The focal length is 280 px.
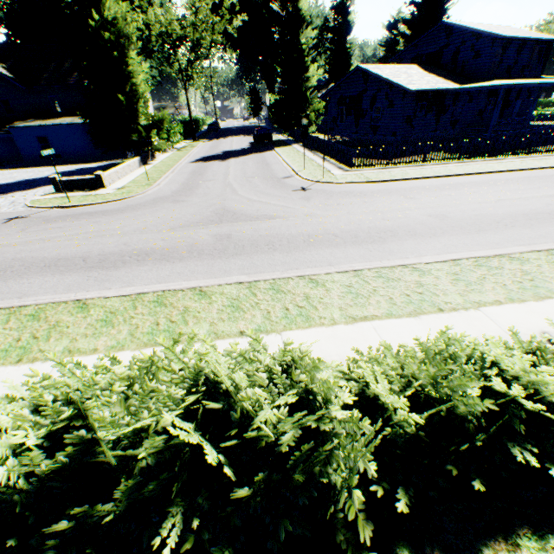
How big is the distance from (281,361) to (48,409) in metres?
2.50

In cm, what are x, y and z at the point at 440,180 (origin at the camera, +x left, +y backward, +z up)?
(-875, -1486, 518)

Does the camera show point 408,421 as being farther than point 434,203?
No

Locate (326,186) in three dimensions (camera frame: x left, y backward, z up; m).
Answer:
(-2.66, -14.82, 4.84)

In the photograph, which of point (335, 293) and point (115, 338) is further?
point (335, 293)

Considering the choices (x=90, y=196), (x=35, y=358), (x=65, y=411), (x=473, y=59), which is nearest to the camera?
(x=65, y=411)

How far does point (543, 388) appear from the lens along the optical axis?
10.5 feet

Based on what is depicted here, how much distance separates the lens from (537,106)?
219ft

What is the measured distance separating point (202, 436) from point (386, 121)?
28.9 metres

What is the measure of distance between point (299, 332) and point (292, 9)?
3839 centimetres

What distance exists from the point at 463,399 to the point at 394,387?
2.27 ft

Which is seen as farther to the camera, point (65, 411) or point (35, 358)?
point (35, 358)

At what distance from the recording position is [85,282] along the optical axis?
24.5 feet

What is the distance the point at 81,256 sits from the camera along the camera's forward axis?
349 inches

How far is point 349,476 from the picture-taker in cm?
254

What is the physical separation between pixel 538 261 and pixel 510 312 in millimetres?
2797

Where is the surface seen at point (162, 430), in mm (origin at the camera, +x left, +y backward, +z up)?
(1176, -2840, -1575)

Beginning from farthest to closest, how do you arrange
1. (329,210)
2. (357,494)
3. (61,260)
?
(329,210)
(61,260)
(357,494)

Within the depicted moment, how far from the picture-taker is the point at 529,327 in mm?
5062

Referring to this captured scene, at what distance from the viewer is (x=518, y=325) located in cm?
511

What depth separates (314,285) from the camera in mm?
6598

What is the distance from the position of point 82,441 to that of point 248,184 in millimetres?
15201

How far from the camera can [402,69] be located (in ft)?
84.8
